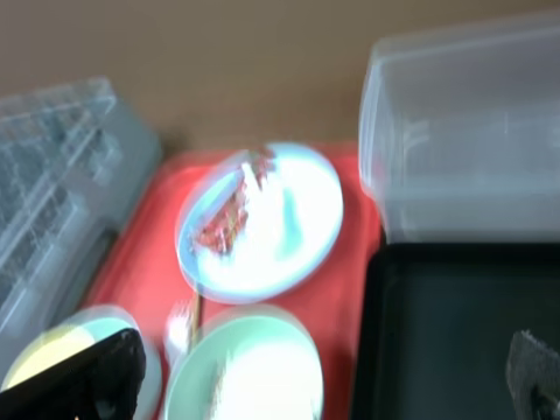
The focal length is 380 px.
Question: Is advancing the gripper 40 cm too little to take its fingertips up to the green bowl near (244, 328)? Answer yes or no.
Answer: No.

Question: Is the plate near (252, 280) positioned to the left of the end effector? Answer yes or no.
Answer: Yes.

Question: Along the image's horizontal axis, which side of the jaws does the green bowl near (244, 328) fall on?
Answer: left

